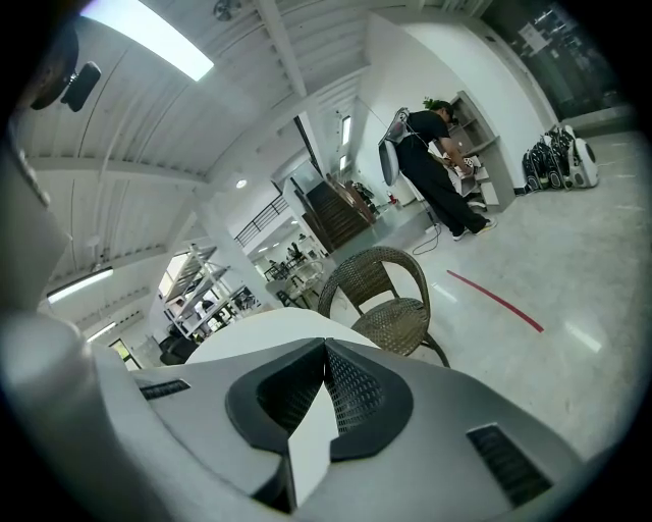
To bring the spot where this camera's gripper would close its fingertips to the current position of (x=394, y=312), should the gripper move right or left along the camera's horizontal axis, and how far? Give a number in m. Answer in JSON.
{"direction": "right", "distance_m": 0.308}

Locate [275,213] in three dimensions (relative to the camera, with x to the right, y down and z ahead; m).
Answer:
(-2.267, -2.140, 6.578)

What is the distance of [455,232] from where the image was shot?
3.919ft

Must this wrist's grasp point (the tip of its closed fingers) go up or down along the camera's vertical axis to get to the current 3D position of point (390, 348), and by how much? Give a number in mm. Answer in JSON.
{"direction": "down", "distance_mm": 243}

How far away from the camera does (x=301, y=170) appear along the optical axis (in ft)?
19.610

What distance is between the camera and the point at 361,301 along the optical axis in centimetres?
77.3

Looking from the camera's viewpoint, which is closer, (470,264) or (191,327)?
(470,264)

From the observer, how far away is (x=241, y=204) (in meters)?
6.108

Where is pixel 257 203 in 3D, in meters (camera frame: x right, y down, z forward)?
(-3.037, -2.554, 6.246)

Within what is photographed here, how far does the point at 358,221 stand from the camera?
381.2cm

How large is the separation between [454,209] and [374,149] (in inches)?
118.11

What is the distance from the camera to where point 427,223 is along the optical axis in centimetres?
184.4

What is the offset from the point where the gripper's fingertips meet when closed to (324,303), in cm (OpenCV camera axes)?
(-0.1, 15.4, 63.5)

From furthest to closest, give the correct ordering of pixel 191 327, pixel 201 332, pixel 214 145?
1. pixel 201 332
2. pixel 191 327
3. pixel 214 145

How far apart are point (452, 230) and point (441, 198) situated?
1.355 ft

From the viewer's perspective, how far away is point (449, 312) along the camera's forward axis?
2.471 feet

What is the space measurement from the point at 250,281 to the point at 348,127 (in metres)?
3.440

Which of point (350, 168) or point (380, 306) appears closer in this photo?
point (380, 306)

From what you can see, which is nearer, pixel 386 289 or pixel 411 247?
pixel 386 289

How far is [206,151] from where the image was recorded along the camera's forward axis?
1469 millimetres

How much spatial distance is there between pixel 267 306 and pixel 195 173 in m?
2.136

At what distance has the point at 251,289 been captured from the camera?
2.108 metres

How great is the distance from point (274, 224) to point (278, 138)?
3.691 m

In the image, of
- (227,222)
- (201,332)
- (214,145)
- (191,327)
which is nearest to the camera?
(214,145)

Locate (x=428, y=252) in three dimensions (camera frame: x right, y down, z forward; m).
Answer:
(1.088, -0.094, 1.463)

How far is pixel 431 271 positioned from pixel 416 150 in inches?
38.54

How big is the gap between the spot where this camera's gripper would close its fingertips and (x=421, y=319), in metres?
0.530
